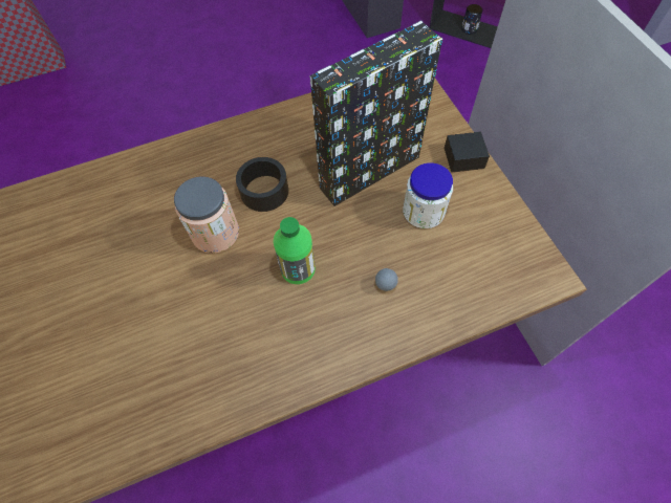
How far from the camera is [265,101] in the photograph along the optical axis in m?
2.140

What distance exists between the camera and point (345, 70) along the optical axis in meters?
0.729

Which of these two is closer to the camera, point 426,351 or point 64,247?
point 426,351

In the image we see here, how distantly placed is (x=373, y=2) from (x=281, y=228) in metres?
1.780

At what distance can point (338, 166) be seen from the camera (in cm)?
85.6

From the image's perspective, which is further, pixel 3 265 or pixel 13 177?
pixel 13 177

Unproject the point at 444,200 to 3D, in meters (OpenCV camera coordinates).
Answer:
(0.189, -0.088, 0.854)

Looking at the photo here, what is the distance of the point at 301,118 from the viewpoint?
1.068 metres

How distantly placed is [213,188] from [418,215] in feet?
1.197

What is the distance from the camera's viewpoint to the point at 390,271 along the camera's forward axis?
0.846 metres

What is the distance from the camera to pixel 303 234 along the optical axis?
78.4 centimetres

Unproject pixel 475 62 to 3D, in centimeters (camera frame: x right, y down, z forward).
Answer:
(63.4, -85.8, 222.5)

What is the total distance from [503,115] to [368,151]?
0.583 meters

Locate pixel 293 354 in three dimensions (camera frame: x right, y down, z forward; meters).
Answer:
(-0.071, 0.172, 0.819)

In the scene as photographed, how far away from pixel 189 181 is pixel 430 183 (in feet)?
1.356

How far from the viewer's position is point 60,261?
2.996 ft

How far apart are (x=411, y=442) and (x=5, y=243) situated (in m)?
1.162

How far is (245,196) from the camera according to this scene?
3.031 ft

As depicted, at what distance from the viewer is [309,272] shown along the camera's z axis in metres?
0.862

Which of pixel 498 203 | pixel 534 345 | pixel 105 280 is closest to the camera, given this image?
pixel 105 280

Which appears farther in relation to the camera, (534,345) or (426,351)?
(534,345)

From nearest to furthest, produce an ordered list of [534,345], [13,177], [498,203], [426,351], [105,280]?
[426,351], [105,280], [498,203], [534,345], [13,177]

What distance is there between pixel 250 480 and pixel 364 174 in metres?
0.996
